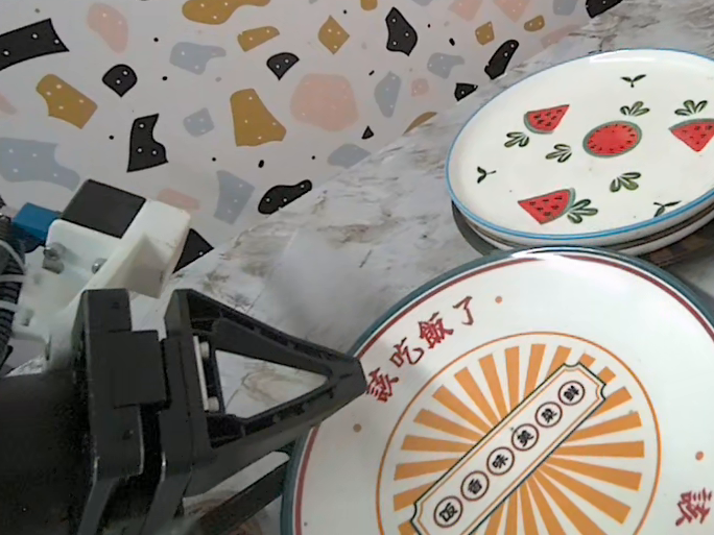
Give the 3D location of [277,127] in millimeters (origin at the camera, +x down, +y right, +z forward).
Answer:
(-120, -66, 661)

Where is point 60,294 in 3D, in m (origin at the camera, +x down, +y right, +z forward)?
(0.006, -0.109, 0.319)

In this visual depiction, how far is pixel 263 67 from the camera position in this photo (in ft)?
2.083

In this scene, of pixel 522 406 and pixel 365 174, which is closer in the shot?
pixel 522 406

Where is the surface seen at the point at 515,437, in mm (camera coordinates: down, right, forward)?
(70, 71, 318)

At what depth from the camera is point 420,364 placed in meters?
0.363

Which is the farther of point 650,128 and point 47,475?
point 650,128

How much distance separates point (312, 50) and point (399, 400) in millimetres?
379

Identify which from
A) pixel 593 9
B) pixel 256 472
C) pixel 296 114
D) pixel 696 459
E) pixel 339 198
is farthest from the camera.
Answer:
pixel 593 9

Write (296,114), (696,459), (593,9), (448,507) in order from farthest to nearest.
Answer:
(593,9) → (296,114) → (448,507) → (696,459)

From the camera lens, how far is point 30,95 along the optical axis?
1.931 feet

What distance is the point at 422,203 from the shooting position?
1.738ft

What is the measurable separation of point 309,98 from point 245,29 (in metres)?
0.078

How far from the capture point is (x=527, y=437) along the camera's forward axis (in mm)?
315

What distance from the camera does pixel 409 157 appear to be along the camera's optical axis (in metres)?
0.586

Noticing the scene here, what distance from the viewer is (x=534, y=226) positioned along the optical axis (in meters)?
0.400

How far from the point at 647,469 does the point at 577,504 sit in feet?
0.101

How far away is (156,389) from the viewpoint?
264 millimetres

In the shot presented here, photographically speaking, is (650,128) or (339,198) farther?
(339,198)

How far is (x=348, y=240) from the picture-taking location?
533 mm

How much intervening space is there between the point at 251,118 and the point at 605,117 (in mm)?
323

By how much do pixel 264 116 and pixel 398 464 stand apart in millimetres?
391
